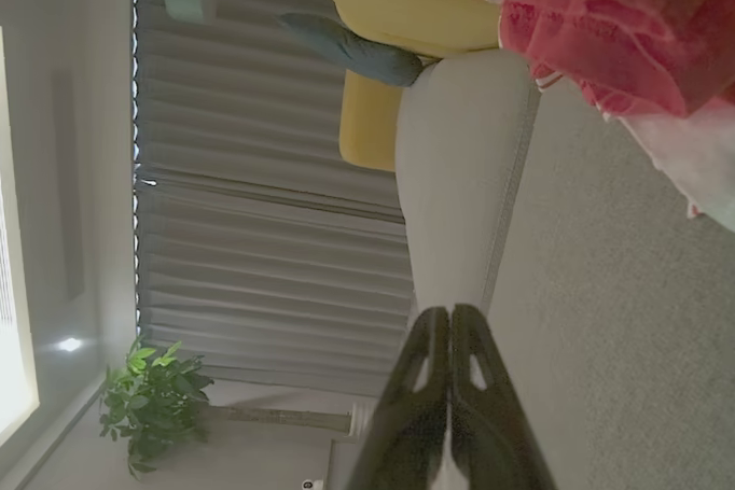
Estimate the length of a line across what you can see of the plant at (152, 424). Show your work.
True size: about 75.0 cm
Opposite edges: (146, 472), (162, 355)
Size in the image = sqrt((162 - 146)^2 + (472 - 355)^2) = 118 px
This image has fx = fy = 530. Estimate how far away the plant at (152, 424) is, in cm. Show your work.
Depth = focal length * true size / size in the image = 530 * 75.0 / 118 = 336.9 cm
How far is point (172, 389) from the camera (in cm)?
348.2
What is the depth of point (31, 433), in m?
3.340
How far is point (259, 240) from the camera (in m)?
3.970
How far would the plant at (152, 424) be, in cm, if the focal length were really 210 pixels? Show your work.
Depth = focal length * true size / size in the image = 210 * 75.0 / 118 = 133.5 cm
